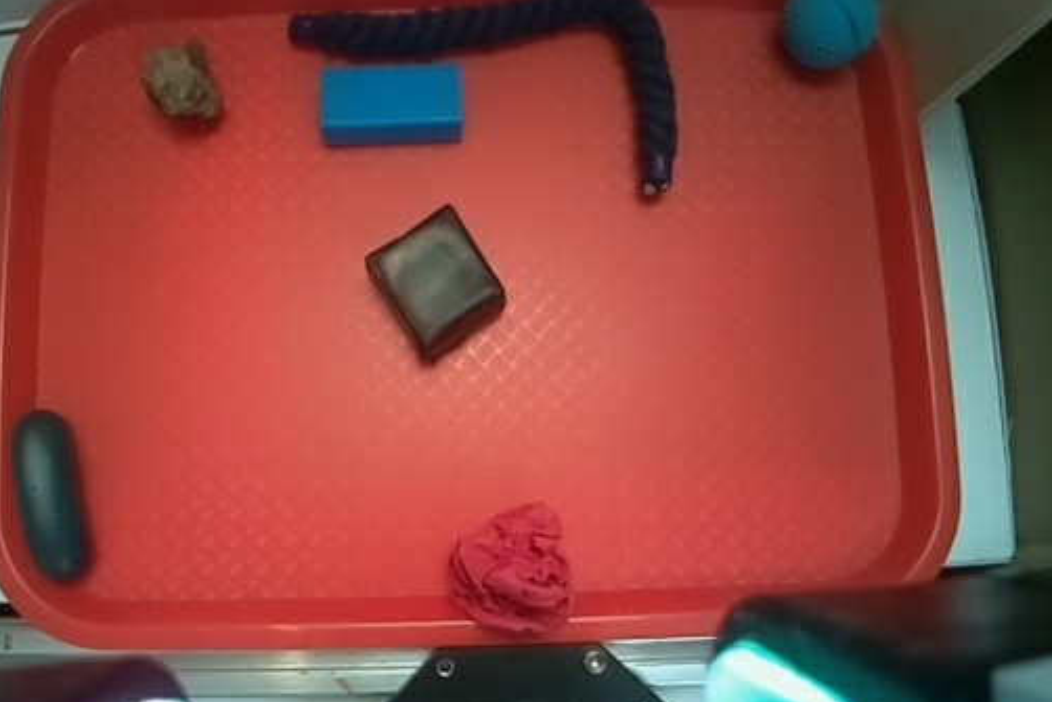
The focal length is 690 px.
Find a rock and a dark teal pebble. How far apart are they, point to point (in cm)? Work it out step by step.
Rock: pixel (183, 80), depth: about 27.1 cm
Dark teal pebble: pixel (49, 491), depth: about 26.3 cm
Difference in the image plane: about 17.3 cm
Depth difference = 27.1 - 26.3 = 0.8 cm
Straight-line distance = sqrt(difference in the image plane^2 + depth difference^2) = sqrt(17.3^2 + 0.8^2) = 17.3 cm
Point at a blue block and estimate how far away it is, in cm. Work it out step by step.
Pixel: (388, 103)
Edges: (320, 108), (465, 102)
Size in the image = sqrt((465 - 320)^2 + (108 - 102)^2) = 145 px
Real size: about 6.0 cm
Depth = focal length * real size / size in the image = 690 * 6.0 / 145 = 28.6 cm
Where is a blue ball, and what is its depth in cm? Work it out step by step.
Pixel: (830, 19)
Edges: (784, 20), (877, 20)
Size in the image = 877 - 784 = 93 px
Real size: about 3.8 cm
Depth = focal length * real size / size in the image = 690 * 3.8 / 93 = 28.2 cm
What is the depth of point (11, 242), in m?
0.273
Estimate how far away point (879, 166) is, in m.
0.297
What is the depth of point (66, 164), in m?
0.287
